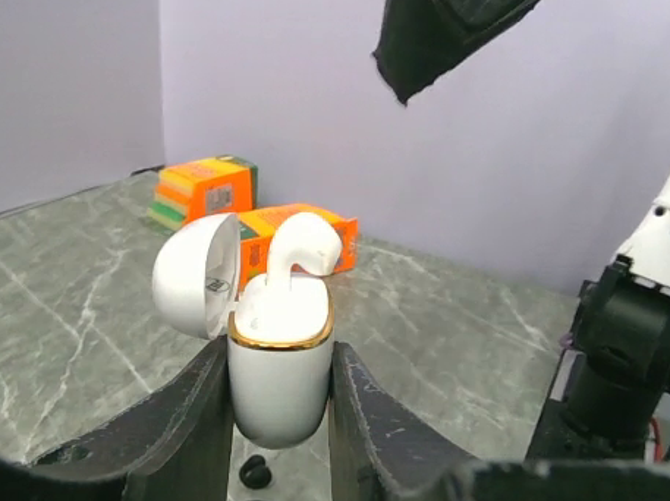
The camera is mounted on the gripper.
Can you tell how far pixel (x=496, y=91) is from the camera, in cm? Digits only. 71.5
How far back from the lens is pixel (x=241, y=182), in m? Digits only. 0.820
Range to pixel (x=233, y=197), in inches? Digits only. 32.2
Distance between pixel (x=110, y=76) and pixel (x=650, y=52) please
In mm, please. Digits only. 724
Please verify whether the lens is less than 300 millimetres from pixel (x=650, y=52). No
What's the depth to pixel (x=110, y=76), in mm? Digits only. 879
